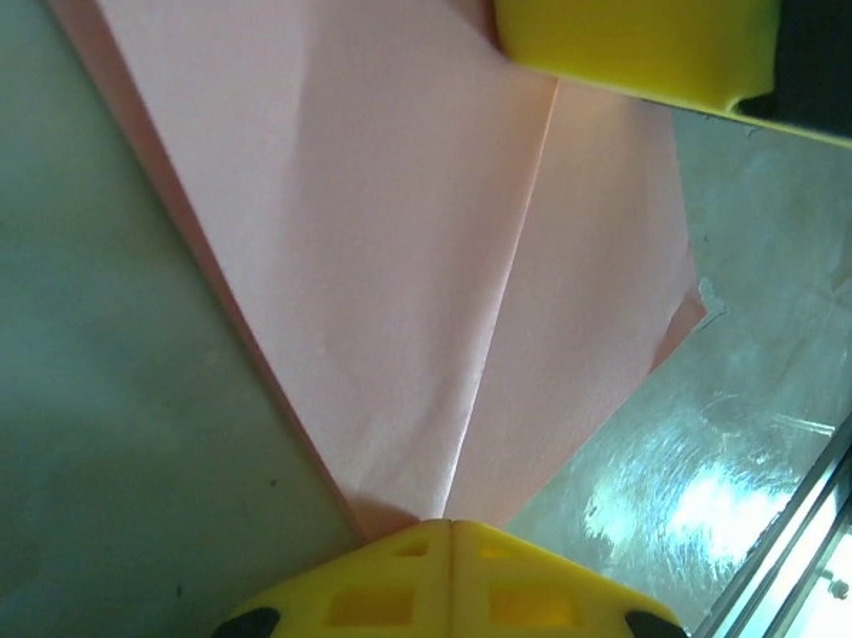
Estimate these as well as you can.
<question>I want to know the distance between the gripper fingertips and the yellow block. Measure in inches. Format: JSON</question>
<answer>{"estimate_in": 3.1}</answer>
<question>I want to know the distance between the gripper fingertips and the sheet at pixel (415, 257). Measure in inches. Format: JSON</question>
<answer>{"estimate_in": 1.9}</answer>
